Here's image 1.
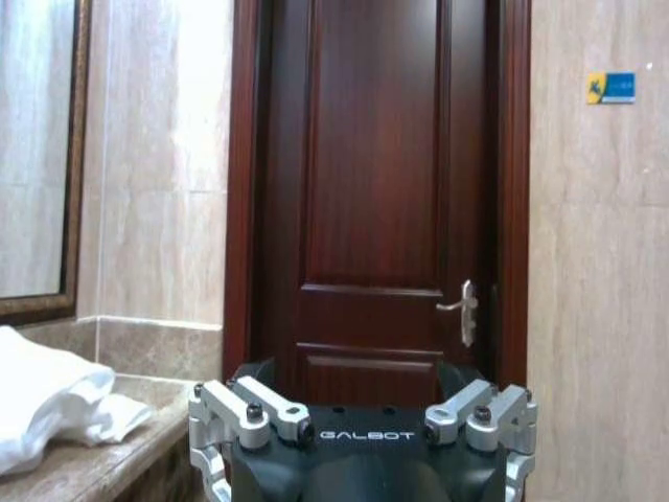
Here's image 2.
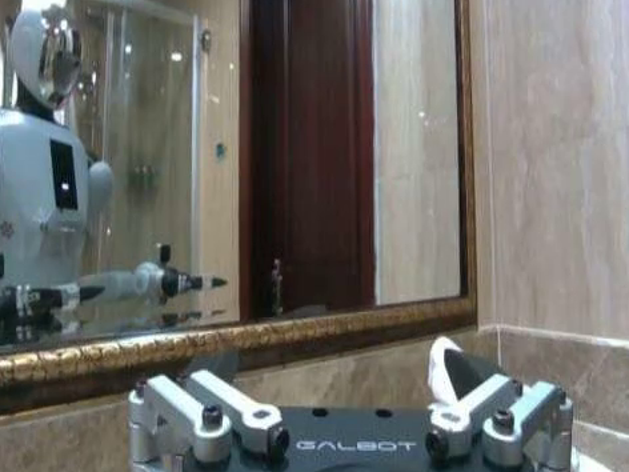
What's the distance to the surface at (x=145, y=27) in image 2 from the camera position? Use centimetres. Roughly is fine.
208 cm
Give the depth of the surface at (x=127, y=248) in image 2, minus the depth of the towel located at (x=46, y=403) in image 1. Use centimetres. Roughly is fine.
176 cm
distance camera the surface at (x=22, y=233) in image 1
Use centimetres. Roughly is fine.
95 cm
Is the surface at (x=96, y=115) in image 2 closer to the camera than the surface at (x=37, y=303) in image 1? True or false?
False
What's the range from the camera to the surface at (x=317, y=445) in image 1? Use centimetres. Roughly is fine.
12 cm
